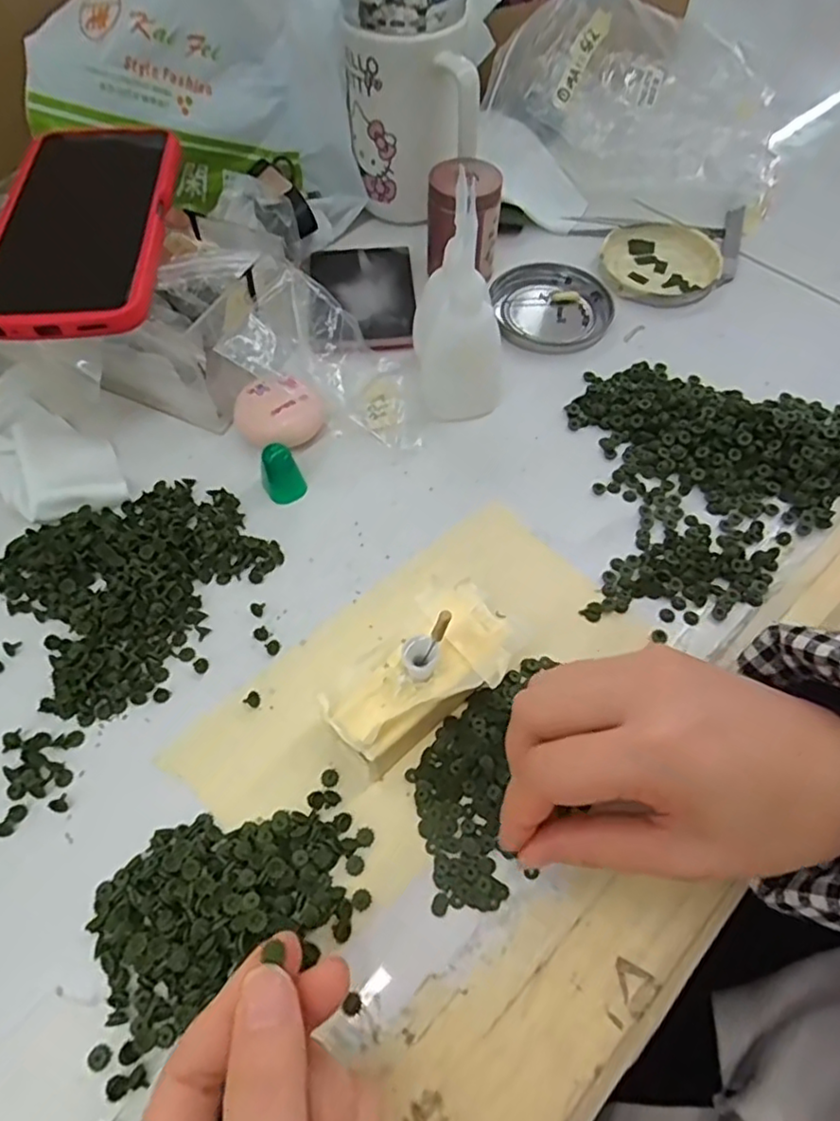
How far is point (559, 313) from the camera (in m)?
0.41
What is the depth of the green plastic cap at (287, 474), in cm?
33.2
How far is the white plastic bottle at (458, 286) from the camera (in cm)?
33.2
